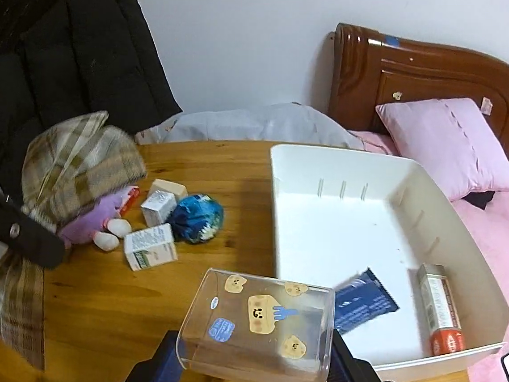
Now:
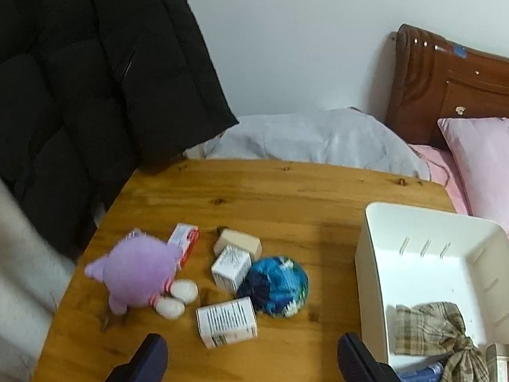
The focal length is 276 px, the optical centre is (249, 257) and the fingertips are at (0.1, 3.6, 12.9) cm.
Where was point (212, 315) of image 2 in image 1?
[136, 237]
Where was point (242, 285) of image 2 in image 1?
[167, 219]
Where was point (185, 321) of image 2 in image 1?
[118, 253]
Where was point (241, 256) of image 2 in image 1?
[167, 195]
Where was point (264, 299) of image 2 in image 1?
[183, 226]
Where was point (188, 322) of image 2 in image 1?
[120, 254]
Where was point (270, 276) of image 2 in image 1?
[189, 208]
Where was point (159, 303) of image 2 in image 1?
[96, 235]
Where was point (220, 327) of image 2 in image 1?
[141, 245]
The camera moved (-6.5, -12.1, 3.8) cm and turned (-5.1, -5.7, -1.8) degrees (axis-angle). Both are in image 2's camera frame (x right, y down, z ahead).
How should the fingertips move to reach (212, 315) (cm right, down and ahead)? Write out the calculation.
Match in image 1: (136, 237)
Lens distortion: small
Corrected for the turn = (136, 237) rotated by (5.1, 5.7, 1.8) degrees = (167, 210)
Parallax in y = 210 - 315 = -105 px
Pixels from centre = 210 - 257 = -47 px
Depth = (focal length * move down - pixels from centre * move ahead) / parallax = (276 * (-12.1) - (-47) * 3.8) / (-105) = (-3339.6 - (-178.6)) / (-105) = -3161 / (-105) = 30.1 cm
Right of the camera: about -4.1 cm
Down from the camera: about 6.5 cm
Offset = (right, down, depth) - fingertips = (-4.1, 6.5, 30.1) - (0.1, 3.6, 12.9) = (-4.2, 2.9, 17.2) cm
Is that point where the fingertips would close? no
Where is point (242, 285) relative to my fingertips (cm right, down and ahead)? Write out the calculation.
Match in image 1: (167, 219)
Lens distortion: small
Corrected for the turn = (167, 219) rotated by (5.1, 5.7, 1.8) degrees = (197, 193)
Parallax in y = 193 - 285 = -92 px
Pixels from centre = 193 - 257 = -64 px
Depth = (focal length * move down - pixels from centre * move ahead) / parallax = (276 * (-12.1) - (-64) * 3.8) / (-92) = (-3339.6 - (-243.2)) / (-92) = -3096.4 / (-92) = 33.7 cm
Right of the camera = (x - centre x) * depth / focal length = (242 - 249) * 33.7 / 276 = -0.9 cm
Down from the camera = (y - centre y) * depth / focal length = (285 - 257) * 33.7 / 276 = 3.4 cm
Offset = (right, down, depth) - fingertips = (-0.9, 3.4, 33.7) - (0.1, 3.6, 12.9) = (-1.0, -0.2, 20.8) cm
Is that point where the fingertips would close? no
